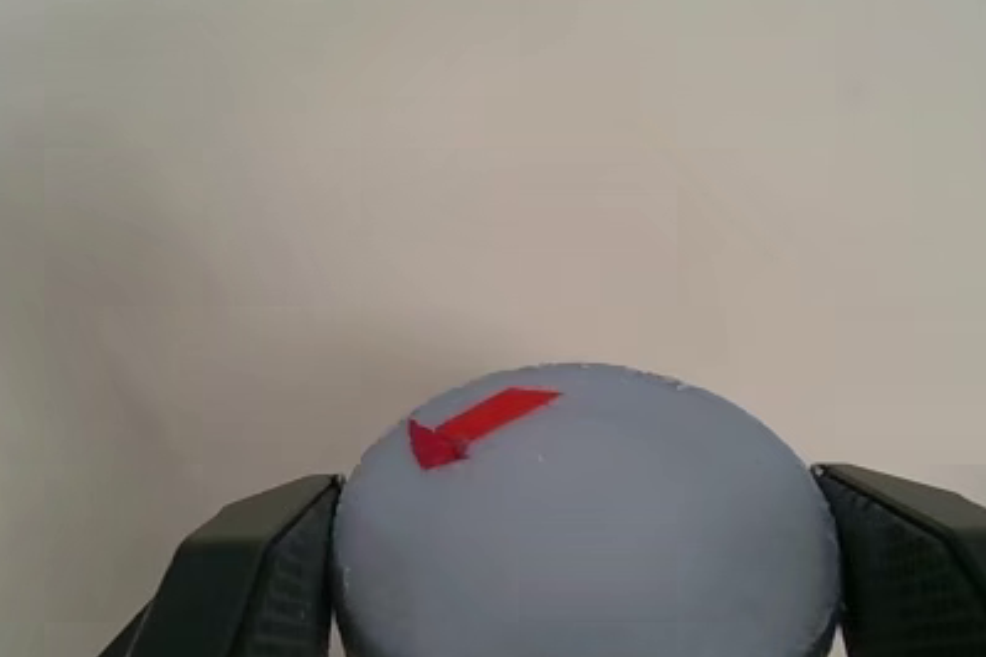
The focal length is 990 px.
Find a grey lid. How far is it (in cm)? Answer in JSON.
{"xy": [586, 571], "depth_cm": 8.7}
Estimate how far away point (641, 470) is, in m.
0.10
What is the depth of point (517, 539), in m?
0.09
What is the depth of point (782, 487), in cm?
9.5
